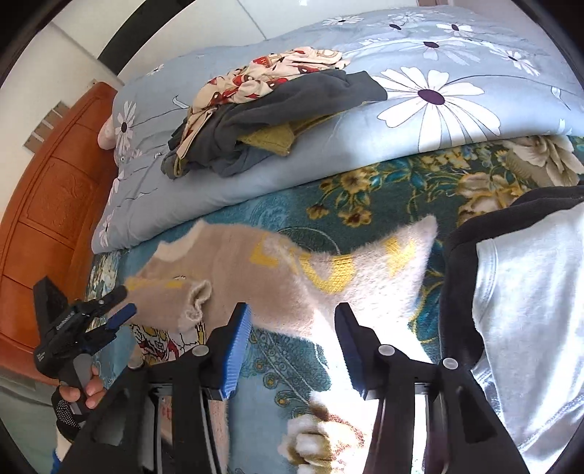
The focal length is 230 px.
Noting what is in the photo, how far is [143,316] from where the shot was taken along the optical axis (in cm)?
31.0

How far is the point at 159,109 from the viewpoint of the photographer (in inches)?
25.19

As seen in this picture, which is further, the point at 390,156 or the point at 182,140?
the point at 182,140

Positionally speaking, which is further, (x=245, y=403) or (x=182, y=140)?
(x=182, y=140)

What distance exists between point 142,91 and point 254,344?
41.94 inches

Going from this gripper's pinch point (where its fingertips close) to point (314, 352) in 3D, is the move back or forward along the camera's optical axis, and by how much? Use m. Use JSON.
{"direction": "forward", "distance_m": 0.101}

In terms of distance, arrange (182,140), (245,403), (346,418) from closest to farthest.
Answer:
(346,418), (245,403), (182,140)

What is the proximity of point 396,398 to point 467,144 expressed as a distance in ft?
1.123

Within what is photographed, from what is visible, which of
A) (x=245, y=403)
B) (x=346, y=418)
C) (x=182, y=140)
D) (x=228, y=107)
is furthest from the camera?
(x=182, y=140)

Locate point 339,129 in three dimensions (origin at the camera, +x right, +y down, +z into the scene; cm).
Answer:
(6.7, -16.9, 27.5)

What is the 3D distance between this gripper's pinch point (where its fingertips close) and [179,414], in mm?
91

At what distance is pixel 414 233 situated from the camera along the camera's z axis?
0.179m

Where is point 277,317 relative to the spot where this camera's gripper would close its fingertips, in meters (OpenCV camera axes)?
(-0.017, 0.039, 0.118)

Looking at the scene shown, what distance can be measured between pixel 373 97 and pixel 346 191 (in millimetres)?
155

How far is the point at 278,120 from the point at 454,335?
31.0cm

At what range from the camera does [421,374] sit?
62 mm

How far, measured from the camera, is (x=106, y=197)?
880 mm

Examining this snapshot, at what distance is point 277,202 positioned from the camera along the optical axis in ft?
1.115

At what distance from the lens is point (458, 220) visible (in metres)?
0.203

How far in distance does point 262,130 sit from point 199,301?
0.823 ft

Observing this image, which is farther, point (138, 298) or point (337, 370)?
point (138, 298)

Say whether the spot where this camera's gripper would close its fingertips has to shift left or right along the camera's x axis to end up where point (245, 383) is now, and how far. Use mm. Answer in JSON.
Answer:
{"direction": "left", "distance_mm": 62}

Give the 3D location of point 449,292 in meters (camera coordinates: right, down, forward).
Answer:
(0.131, 0.035, 0.151)

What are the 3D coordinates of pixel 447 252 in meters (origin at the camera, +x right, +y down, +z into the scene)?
(0.139, 0.001, 0.164)

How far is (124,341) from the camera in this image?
0.425 meters

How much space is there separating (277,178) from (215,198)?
0.394 ft

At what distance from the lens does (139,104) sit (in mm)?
626
